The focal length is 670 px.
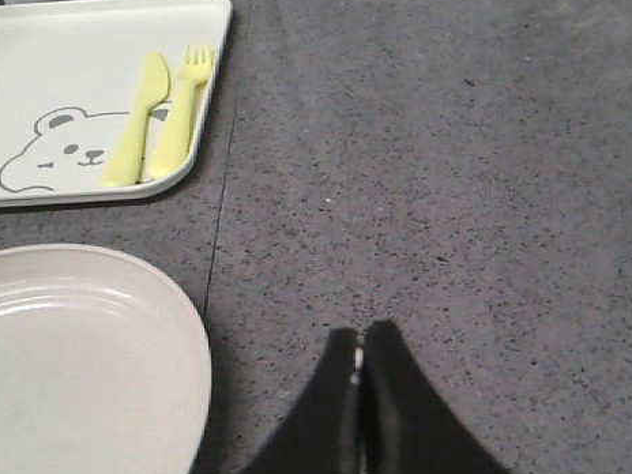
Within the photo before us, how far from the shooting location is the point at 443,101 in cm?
46.0

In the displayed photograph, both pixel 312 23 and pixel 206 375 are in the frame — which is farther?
pixel 312 23

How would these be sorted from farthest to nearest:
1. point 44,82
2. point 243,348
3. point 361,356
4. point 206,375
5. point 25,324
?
point 44,82, point 25,324, point 243,348, point 206,375, point 361,356

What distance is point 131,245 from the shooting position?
392mm

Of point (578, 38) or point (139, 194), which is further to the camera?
point (578, 38)

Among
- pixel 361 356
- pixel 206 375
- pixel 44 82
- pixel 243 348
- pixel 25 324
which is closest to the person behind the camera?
pixel 361 356

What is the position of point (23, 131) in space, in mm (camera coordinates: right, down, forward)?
(-203, -74, 482)

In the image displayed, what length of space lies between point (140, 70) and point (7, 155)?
0.120 m

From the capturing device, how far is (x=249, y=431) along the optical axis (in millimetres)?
301

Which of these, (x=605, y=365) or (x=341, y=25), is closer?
(x=605, y=365)

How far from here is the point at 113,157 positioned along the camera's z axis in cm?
43.9

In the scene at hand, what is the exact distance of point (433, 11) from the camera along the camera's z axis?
557 mm

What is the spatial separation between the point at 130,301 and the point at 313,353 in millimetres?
96

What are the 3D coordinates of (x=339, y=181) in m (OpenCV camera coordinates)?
(0.015, -0.034, 0.410)

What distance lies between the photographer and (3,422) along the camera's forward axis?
0.319 metres

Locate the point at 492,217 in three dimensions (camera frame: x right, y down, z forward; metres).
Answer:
(0.100, -0.011, 0.374)

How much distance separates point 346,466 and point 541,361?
253mm

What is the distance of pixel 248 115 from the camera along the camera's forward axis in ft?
1.549

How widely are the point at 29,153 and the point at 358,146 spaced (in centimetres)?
22.0

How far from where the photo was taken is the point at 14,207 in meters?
0.429

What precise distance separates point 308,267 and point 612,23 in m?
0.336

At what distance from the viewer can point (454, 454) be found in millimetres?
75

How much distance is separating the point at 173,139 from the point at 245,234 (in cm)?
10.0
